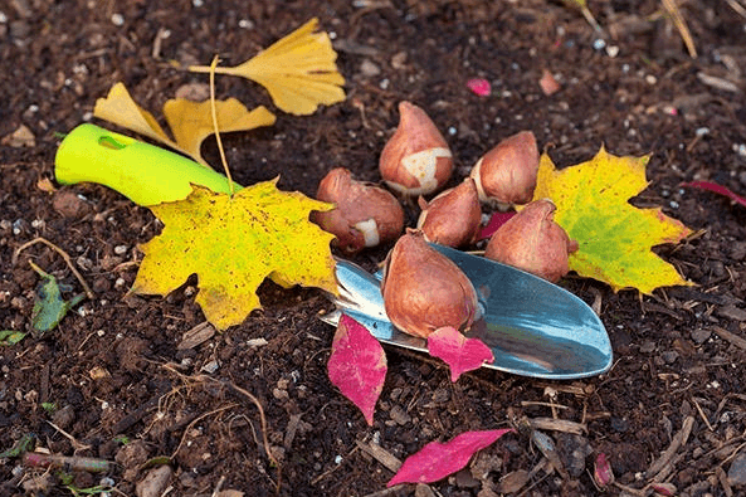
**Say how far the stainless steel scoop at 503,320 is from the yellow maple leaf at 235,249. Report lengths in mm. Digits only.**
130

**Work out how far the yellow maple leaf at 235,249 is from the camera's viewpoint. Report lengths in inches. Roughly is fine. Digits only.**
28

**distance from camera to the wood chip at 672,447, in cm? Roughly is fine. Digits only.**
68

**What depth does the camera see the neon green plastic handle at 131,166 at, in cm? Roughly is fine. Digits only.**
77

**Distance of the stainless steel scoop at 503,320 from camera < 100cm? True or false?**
true

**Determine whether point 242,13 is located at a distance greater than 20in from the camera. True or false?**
true

